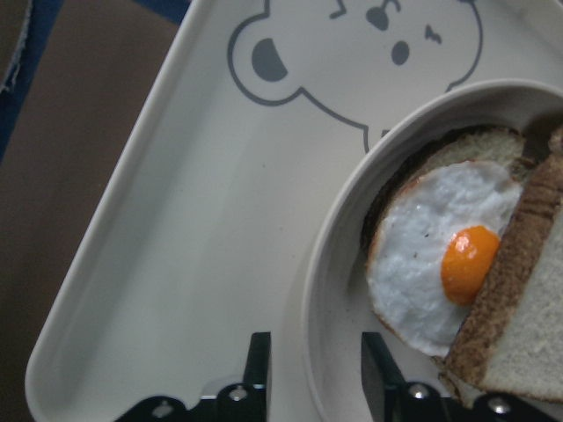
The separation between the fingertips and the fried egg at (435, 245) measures 3 in.
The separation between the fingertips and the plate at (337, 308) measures 2 in.
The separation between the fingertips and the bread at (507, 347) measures 3 in.
